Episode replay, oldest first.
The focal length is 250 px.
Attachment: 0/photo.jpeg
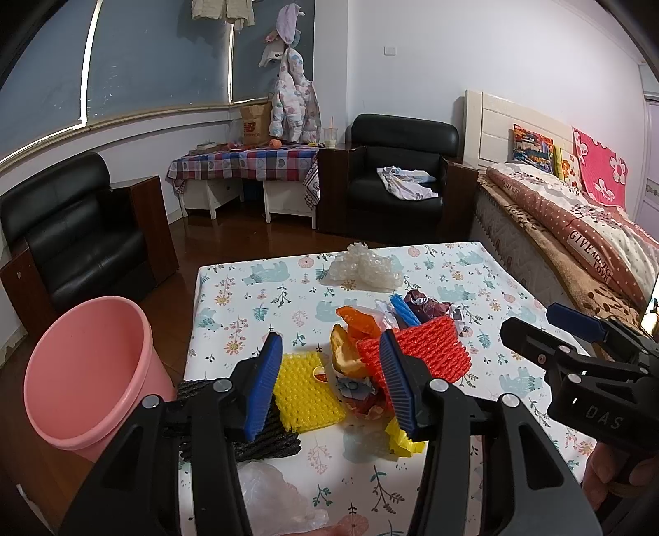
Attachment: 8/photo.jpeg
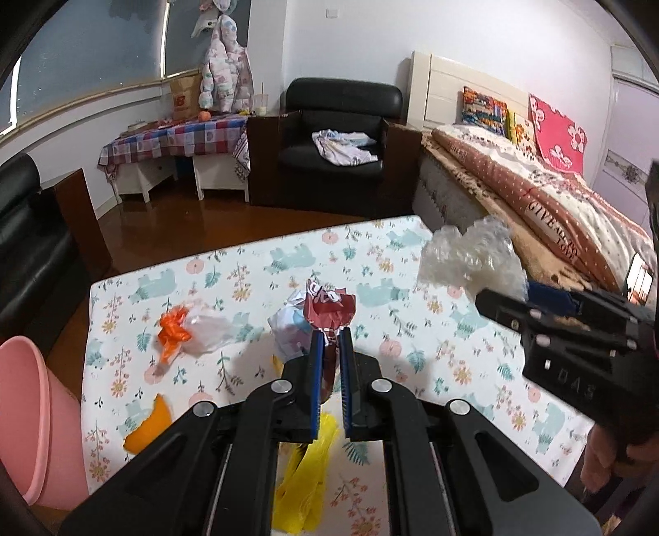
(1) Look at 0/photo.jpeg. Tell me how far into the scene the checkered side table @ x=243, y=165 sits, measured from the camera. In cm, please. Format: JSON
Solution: {"value_cm": 153.5}
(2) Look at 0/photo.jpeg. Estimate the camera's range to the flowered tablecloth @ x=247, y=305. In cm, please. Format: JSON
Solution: {"value_cm": 31.3}
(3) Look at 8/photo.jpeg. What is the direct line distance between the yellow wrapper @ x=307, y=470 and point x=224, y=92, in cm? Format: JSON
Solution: {"value_cm": 184.3}
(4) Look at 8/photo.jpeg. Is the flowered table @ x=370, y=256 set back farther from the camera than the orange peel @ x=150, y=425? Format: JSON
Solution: {"value": true}
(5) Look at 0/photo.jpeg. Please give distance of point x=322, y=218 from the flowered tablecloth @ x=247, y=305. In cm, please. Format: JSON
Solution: {"value_cm": 130.3}
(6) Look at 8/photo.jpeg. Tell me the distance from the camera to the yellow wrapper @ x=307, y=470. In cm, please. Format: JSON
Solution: {"value_cm": 12.4}
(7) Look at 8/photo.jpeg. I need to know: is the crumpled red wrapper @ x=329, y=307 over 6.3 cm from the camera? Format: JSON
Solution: {"value": true}
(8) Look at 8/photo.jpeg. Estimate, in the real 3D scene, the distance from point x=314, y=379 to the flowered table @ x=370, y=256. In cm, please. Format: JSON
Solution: {"value_cm": 27.1}
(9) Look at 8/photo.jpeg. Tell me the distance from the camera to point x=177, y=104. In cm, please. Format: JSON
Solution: {"value_cm": 126.3}
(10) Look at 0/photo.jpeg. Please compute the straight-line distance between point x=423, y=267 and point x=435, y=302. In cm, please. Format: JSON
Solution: {"value_cm": 15.3}
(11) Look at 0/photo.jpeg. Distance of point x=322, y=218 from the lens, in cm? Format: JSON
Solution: {"value_cm": 156.0}
